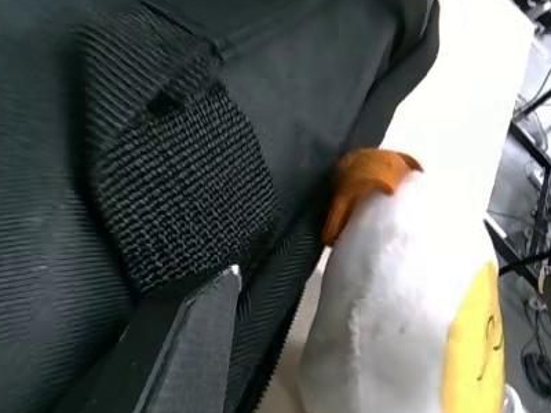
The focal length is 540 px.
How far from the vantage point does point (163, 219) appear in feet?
0.338

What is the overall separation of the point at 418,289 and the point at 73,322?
6.7 centimetres

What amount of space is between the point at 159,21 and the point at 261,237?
5.1 centimetres

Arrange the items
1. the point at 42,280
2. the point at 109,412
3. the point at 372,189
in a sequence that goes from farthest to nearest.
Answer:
the point at 372,189, the point at 42,280, the point at 109,412

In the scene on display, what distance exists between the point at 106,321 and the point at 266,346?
0.039 metres

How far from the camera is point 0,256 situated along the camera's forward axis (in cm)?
8.8

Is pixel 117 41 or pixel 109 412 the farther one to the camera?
pixel 117 41

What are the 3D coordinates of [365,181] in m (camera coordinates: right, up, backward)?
(0.021, 0.006, -0.127)

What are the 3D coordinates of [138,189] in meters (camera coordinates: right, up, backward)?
(-0.024, 0.003, -0.101)

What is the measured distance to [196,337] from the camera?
2.96 inches

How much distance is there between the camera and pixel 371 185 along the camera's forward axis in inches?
4.96

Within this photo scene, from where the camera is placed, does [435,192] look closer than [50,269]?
No

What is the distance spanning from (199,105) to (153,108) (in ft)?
0.034

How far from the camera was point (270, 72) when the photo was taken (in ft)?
0.452

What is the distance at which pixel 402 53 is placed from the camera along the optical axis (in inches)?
8.76

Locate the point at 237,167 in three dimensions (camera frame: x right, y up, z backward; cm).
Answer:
(-0.8, 0.8, -11.8)

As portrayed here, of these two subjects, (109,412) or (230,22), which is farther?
(230,22)

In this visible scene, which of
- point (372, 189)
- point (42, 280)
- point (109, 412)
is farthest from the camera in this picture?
point (372, 189)

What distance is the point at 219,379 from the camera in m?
0.085

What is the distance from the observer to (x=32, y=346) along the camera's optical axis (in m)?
0.084

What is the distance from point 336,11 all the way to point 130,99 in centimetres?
9.5

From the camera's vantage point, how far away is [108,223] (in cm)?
9.7

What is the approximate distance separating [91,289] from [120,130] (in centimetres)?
2.8
